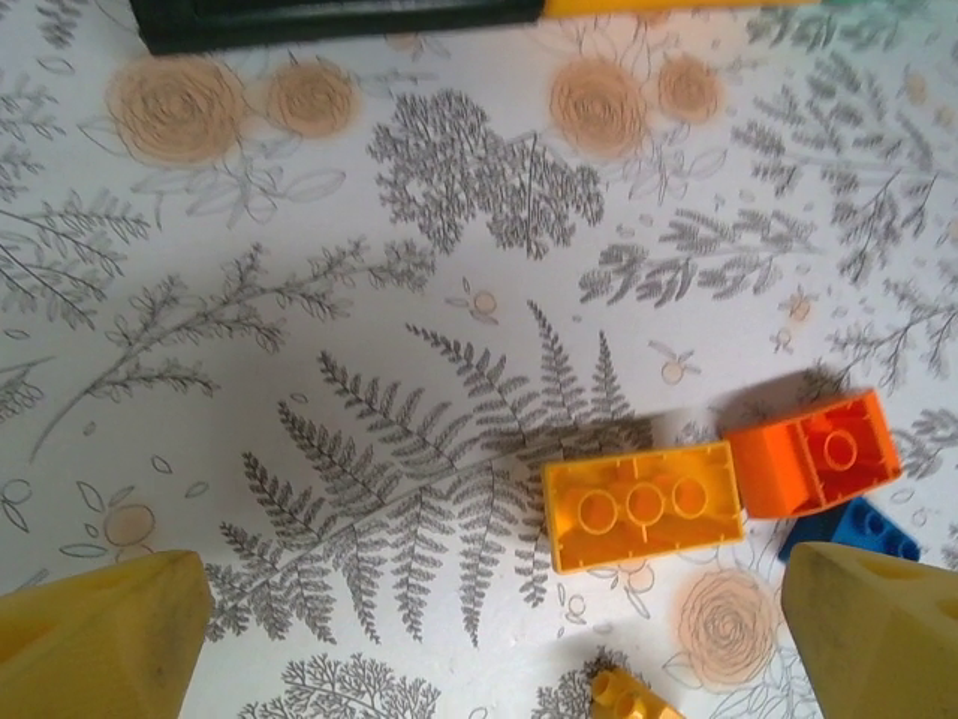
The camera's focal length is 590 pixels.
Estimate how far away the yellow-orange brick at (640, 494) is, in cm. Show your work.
True size ≈ 3.1 cm
Edge pixels: (634, 454), (651, 556)
Size in pixels = √((651 − 634)² + (556 − 454)²) = 103 px
Depth = focal length × true size / size in pixels = 590 × 3.1 / 103 = 17.8 cm
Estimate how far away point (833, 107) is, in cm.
25.1
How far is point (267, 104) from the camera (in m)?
0.19
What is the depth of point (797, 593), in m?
0.09
